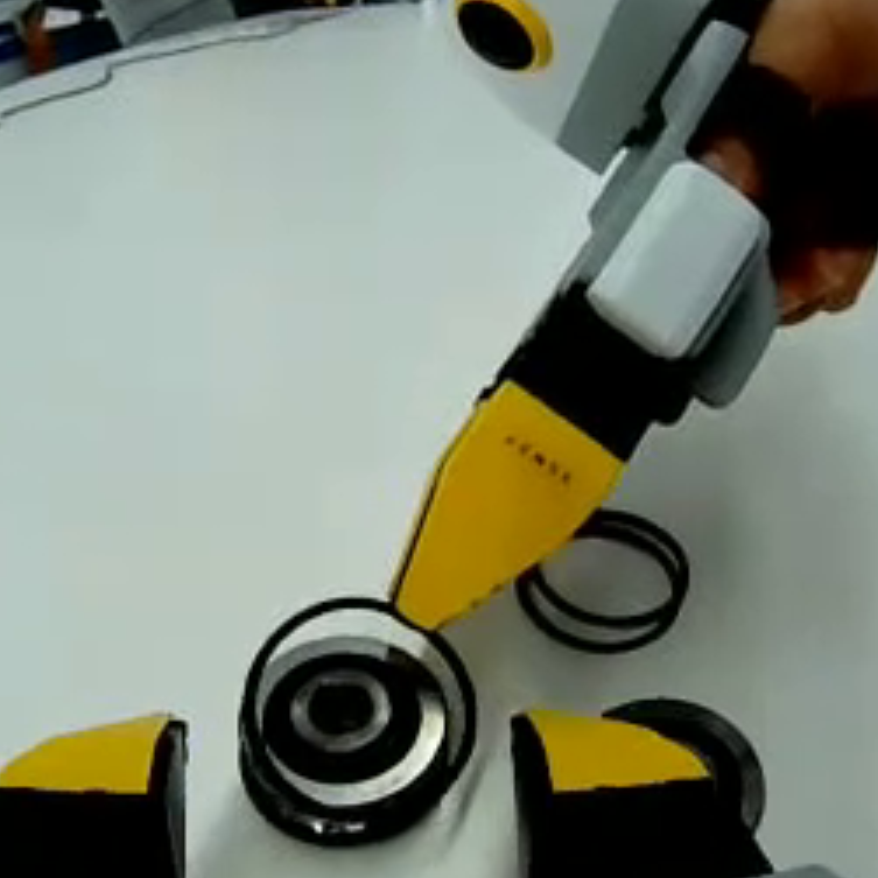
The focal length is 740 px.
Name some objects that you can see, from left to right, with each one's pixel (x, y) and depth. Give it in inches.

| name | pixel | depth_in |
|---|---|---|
| black rubber ring | [257, 767] | 5.0 |
| black rubber ring | [554, 613] | 6.9 |
| black rubber ring | [736, 764] | 4.5 |

